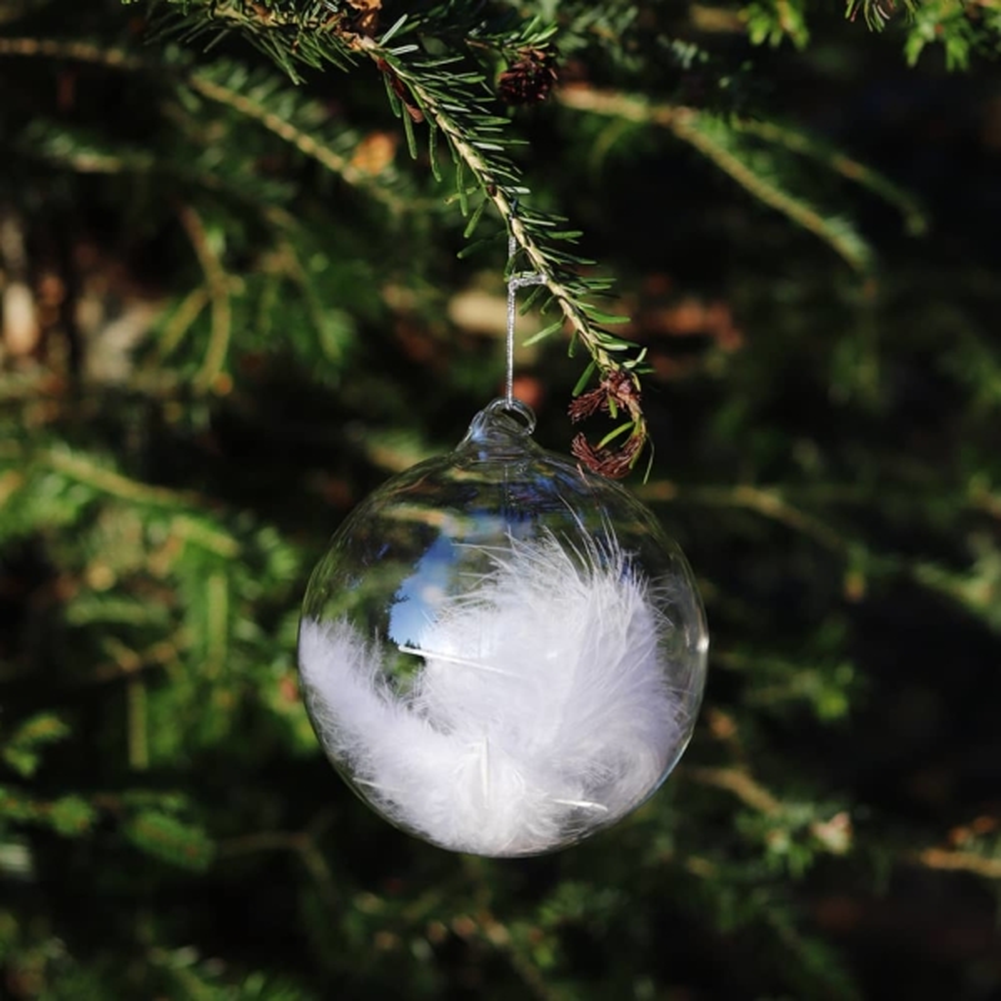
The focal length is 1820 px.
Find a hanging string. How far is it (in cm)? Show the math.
Position in the image: (511, 301)
Endpoints: (509, 406), (516, 199)
Apparent span = √((516 − 509)² + (406 − 199)²) = 207 px
Physical span ≈ 4.1 cm
Distance = focal length × physical span ÷ apparent span = 1820 × 4.1 ÷ 207 = 36.0 cm
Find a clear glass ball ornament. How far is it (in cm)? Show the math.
Position in the image: (503, 648)
Endpoints: (479, 414), (523, 855)
Apparent span = √((523 − 479)² + (855 − 414)²) = 443 px
Physical span ≈ 9.1 cm
Distance = focal length × physical span ÷ apparent span = 1820 × 9.1 ÷ 443 = 37.4 cm
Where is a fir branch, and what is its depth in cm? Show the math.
Position in the image: (523, 224)
Endpoints: (369, 40), (646, 437)
Apparent span = √((646 − 369)² + (437 − 40)²) = 484 px
Physical span ≈ 9.3 cm
Distance = focal length × physical span ÷ apparent span = 1820 × 9.3 ÷ 484 = 35.0 cm
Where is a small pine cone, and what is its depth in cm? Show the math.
Position in the image: (528, 77)
Endpoints: (504, 99), (553, 55)
Apparent span = √((553 − 504)² + (99 − 55)²) = 66 px
Physical span ≈ 1.3 cm
Distance = focal length × physical span ÷ apparent span = 1820 × 1.3 ÷ 66 = 35.8 cm
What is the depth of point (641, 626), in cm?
37.5
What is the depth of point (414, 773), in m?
0.374
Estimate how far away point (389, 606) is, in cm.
37.1
